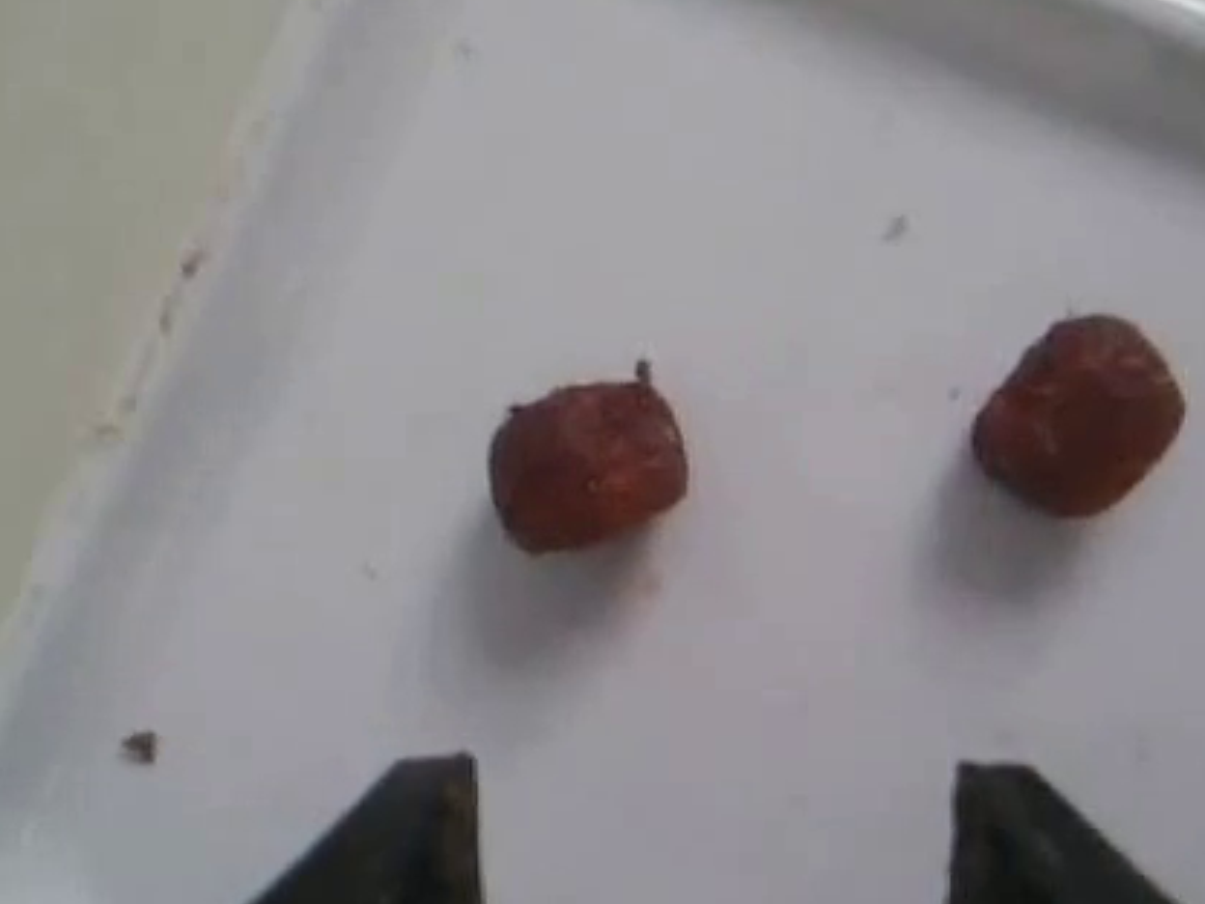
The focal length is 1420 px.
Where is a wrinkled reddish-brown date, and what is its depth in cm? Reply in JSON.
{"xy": [1084, 412], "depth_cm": 17.4}
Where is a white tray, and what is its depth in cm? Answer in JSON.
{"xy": [603, 114], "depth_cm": 20.2}
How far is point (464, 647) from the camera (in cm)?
19.8
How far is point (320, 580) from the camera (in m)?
0.201
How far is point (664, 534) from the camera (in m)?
0.196
